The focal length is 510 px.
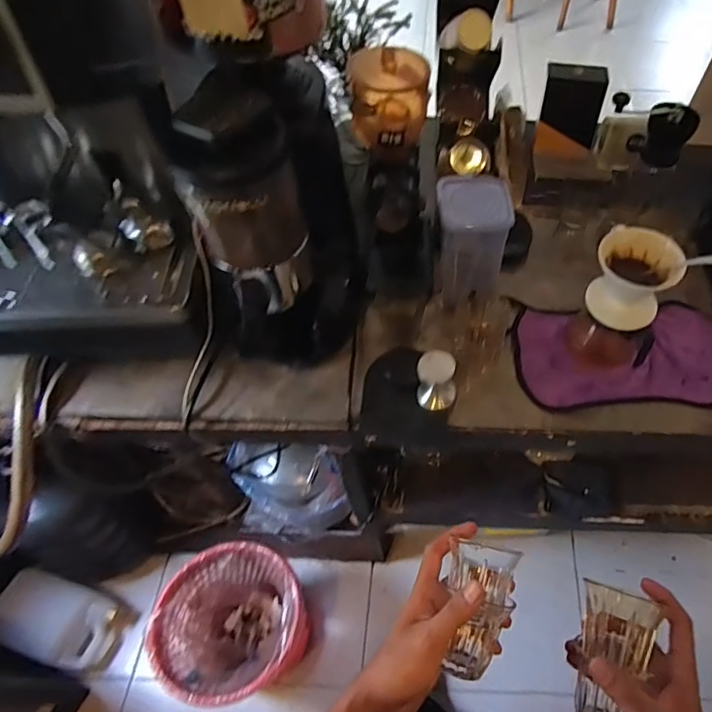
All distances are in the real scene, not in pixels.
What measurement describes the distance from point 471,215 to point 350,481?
51.4cm

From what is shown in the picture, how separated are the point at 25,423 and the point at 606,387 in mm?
838

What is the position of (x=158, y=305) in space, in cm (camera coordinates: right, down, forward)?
(-23.6, -6.1, 69.4)

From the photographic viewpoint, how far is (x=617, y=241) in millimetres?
679

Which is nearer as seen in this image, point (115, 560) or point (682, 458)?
point (682, 458)

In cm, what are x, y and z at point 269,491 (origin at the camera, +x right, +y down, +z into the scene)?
(-20.3, 34.2, 133.3)

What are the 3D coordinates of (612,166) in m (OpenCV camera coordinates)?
(0.535, -0.391, 1.003)

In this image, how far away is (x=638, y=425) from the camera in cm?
70.6

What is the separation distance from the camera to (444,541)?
0.466 m

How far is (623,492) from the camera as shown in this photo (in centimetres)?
106.7

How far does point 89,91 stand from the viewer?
56.7 cm

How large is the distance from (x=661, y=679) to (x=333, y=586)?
1216mm

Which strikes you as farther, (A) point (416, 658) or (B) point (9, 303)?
(B) point (9, 303)

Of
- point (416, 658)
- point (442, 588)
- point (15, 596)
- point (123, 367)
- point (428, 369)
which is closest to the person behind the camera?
point (416, 658)

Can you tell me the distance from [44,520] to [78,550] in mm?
158

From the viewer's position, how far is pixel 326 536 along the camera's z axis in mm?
1556

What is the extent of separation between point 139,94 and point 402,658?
0.651 m

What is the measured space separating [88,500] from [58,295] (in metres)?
0.769

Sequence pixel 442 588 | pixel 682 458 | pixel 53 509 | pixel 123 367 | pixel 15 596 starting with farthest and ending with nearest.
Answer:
1. pixel 15 596
2. pixel 53 509
3. pixel 682 458
4. pixel 123 367
5. pixel 442 588

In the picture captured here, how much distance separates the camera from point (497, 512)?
108.4 centimetres

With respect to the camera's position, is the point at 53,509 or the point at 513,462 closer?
the point at 513,462

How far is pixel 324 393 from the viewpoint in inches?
31.82

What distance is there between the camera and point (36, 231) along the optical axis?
715mm
